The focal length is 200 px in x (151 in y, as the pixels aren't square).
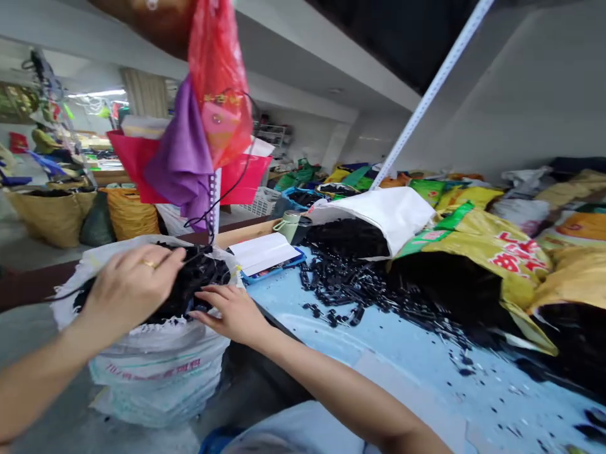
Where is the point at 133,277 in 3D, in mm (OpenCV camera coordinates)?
(-165, 66, 169)

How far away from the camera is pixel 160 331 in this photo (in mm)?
271

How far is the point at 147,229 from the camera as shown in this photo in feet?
6.12

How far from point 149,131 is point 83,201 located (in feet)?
7.88

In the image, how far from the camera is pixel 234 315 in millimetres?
279

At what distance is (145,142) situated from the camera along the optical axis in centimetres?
33.7

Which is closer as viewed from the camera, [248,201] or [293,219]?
[248,201]

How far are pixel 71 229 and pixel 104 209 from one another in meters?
0.41

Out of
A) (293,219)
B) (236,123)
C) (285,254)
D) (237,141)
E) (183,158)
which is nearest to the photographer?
(183,158)

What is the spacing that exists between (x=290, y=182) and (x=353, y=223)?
3.00 meters

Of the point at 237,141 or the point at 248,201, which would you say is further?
the point at 248,201

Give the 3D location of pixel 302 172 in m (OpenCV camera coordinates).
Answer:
(-0.024, -1.375, 3.904)

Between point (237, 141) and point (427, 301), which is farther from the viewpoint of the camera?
point (427, 301)

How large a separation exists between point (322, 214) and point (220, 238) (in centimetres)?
55.5

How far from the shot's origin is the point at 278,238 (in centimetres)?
70.7

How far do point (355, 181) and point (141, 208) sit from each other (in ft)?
8.50

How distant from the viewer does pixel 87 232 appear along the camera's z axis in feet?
5.77

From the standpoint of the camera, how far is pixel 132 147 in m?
0.34

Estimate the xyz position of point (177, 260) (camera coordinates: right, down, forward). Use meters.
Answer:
(-0.150, 0.053, 0.216)

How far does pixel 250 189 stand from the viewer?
554mm

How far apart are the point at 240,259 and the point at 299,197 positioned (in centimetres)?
68.4

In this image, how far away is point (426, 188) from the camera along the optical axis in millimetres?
2750

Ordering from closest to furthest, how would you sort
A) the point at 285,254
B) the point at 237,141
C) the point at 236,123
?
the point at 236,123 < the point at 237,141 < the point at 285,254
